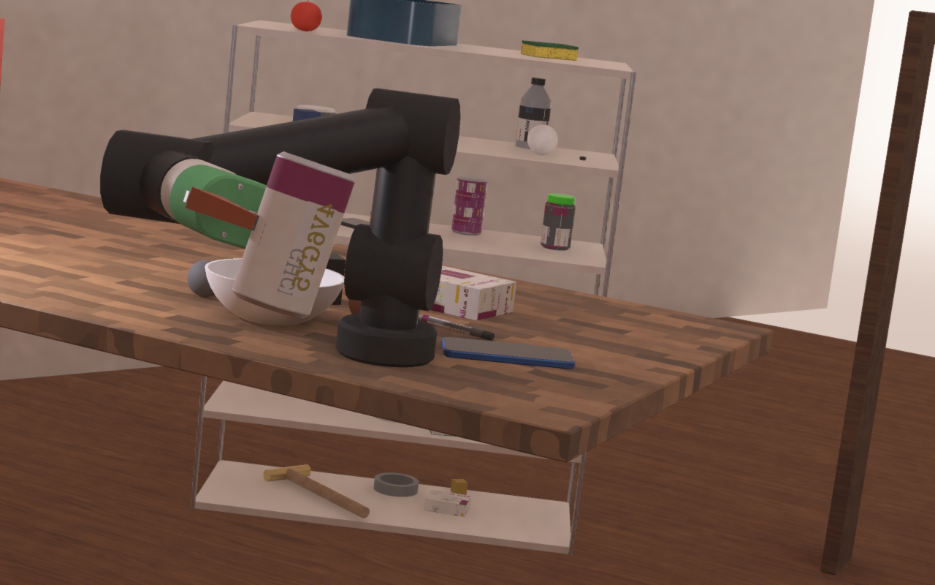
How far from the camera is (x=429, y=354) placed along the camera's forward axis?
6.054ft

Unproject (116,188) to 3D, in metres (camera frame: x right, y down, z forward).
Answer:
(-0.322, -0.096, 1.627)

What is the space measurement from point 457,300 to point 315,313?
0.738 ft

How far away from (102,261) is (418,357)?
555mm

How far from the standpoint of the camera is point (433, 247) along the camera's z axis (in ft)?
5.968

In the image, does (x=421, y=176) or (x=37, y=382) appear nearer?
(x=421, y=176)

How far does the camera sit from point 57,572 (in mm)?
3279

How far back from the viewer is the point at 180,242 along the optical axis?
94.12 inches

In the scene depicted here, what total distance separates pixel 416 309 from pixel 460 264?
3.721 metres

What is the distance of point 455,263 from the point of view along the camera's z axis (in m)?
5.552

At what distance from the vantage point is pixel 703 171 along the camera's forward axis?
20.612ft

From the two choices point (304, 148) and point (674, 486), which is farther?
point (674, 486)

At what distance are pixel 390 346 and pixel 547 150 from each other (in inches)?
74.64

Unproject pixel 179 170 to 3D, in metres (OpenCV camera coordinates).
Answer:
(-0.255, -0.108, 1.570)

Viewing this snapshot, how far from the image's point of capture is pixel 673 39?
6.022m

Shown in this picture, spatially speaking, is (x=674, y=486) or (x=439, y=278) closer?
(x=439, y=278)

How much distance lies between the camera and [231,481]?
3885mm
